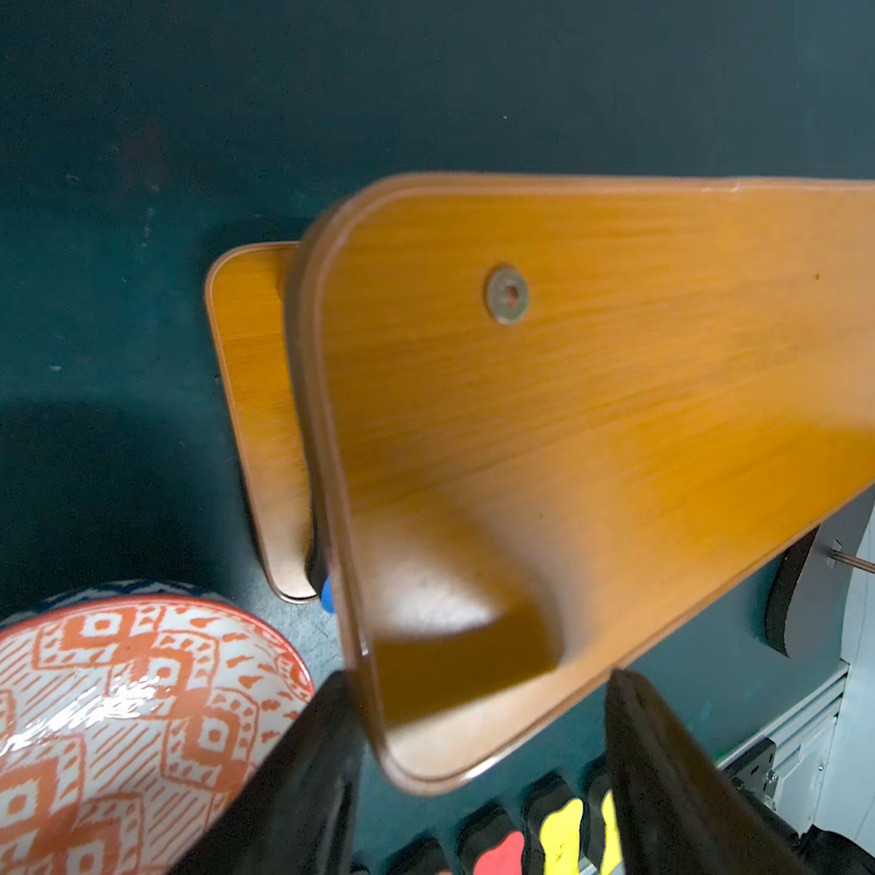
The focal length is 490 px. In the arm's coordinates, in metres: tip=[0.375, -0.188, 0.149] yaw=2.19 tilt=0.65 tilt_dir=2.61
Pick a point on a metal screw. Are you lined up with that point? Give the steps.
Metal screw: at (507, 289)
Going straight down, the gripper lands at: (488, 701)
Gap right in the picture ≈ 0.000 m
Gap up in the picture ≈ 0.072 m
Picture right, in the arm's axes = (cos(yaw), sin(yaw)) = (cos(2.19), sin(2.19)) = (-0.580, 0.814)
Picture up, in the arm's axes = (-sin(yaw), cos(yaw)) = (-0.814, -0.580)
Move = gap right · picture right + gap up · picture up = 0.000 · (-0.580, 0.814) + 0.072 · (-0.814, -0.580) = (-0.059, -0.042) m
New position = tip + move = (0.375, -0.188) + (-0.059, -0.042) = (0.316, -0.230) m
Length of the move = √((-0.059)² + (-0.042)²) = 0.072 m
Lined up (within 0.02 m)? 0.072 ≥ 0.02, so no
